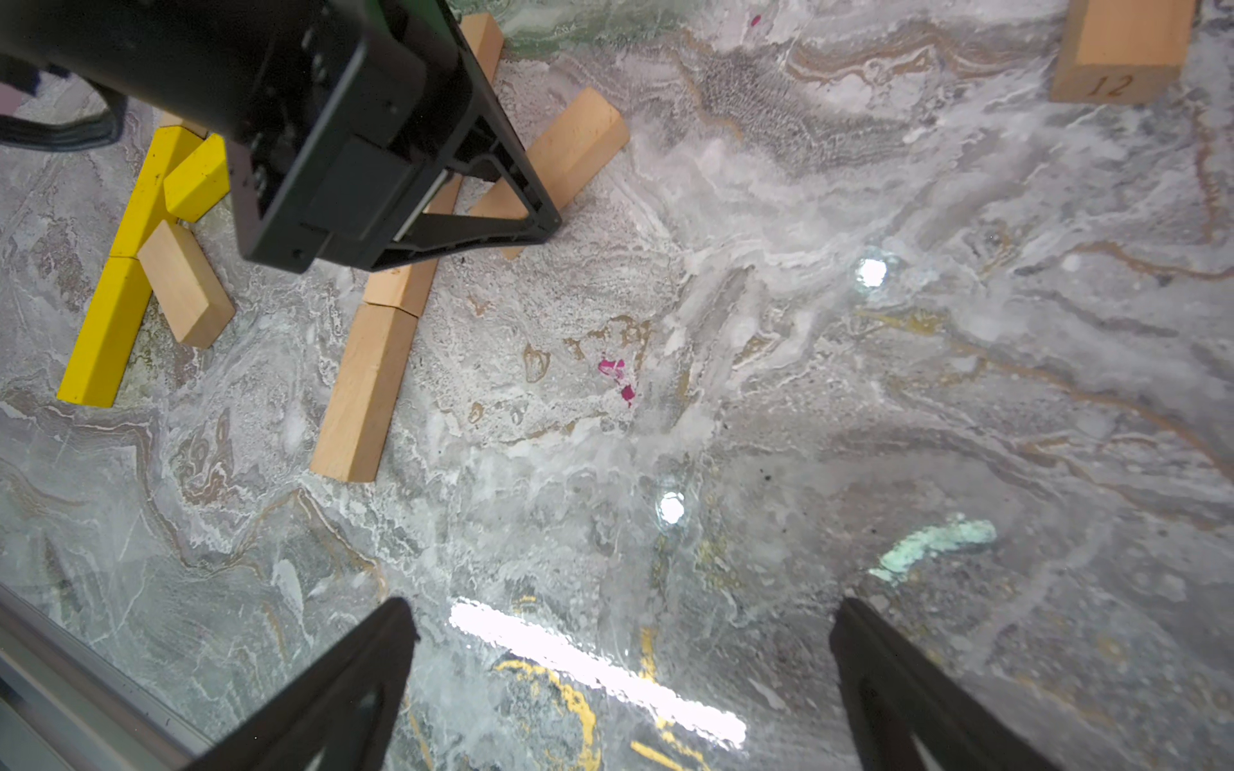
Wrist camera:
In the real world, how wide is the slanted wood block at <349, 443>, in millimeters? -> 28 mm
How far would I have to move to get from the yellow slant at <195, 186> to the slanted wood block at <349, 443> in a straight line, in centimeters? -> 22.2 cm
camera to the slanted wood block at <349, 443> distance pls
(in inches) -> 7.5 in
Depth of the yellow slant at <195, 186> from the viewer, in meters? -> 0.275 m
